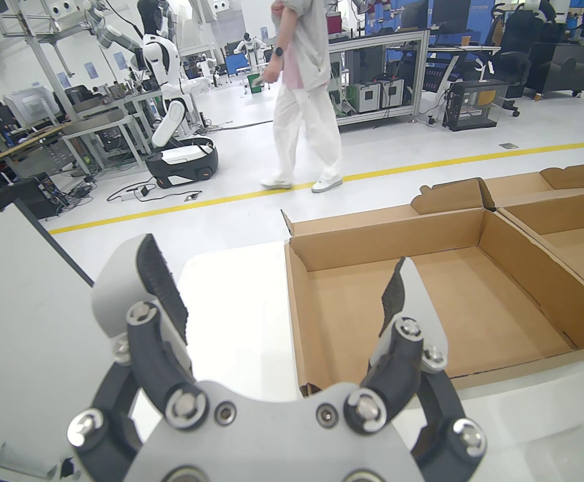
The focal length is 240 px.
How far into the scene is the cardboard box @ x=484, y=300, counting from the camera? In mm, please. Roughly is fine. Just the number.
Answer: 324
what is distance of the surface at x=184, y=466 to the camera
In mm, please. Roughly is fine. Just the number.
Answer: 49
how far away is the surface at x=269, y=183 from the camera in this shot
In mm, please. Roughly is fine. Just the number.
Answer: 2122
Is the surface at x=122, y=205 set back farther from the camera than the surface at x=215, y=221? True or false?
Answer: True
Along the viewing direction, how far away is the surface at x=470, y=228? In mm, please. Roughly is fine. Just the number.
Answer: 391
